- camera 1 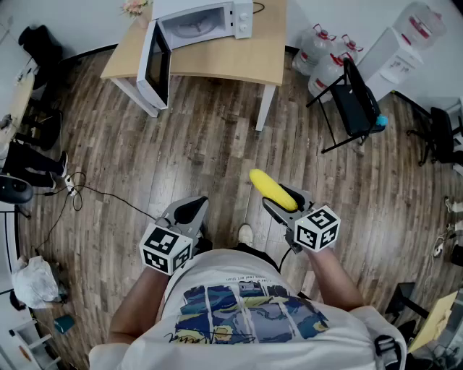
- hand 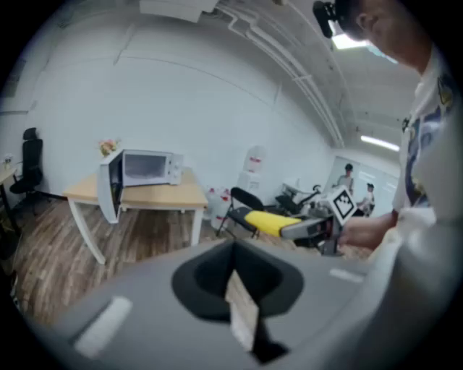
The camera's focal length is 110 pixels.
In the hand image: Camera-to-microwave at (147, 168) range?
0.640 metres.
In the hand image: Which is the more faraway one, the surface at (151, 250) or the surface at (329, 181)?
The surface at (329, 181).
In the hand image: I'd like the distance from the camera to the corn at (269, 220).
0.234 metres.
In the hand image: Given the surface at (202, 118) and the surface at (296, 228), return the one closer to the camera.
The surface at (296, 228).
